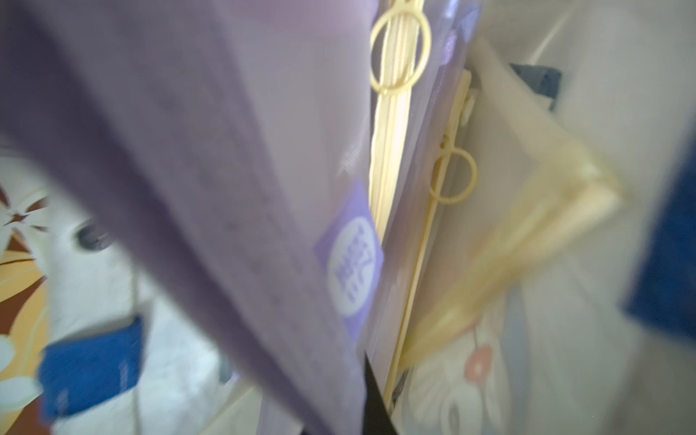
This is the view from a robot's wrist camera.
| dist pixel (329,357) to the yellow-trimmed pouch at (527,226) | 6.0 cm |
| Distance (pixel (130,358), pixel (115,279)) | 4.3 cm |
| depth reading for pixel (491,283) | 8.0 cm |
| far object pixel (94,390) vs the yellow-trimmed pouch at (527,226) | pixel (94,390) |
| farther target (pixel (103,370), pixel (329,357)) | pixel (103,370) |
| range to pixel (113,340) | 12.5 cm |
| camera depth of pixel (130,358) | 13.2 cm |
